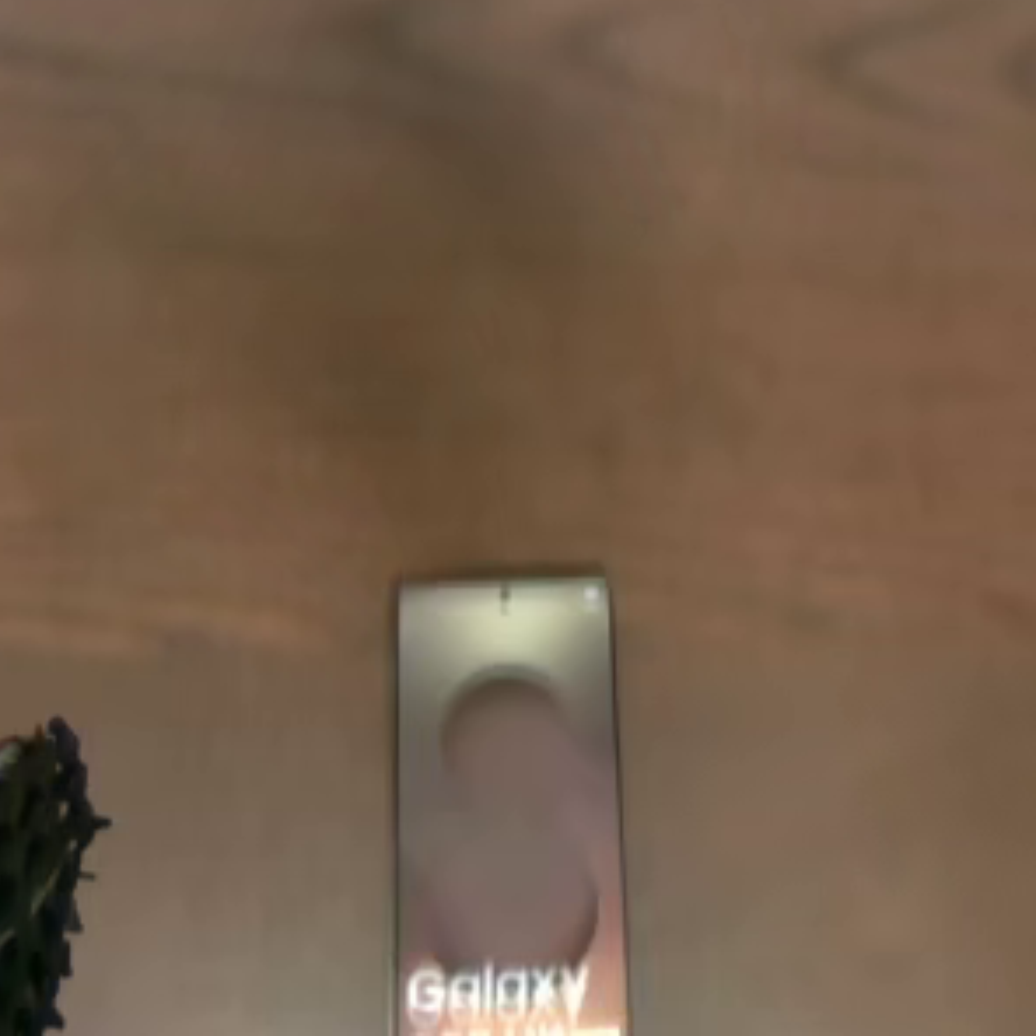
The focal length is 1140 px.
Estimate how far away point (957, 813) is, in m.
0.41
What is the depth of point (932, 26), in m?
0.52
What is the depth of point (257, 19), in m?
0.47
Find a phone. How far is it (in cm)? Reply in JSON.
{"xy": [509, 743], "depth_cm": 38.9}
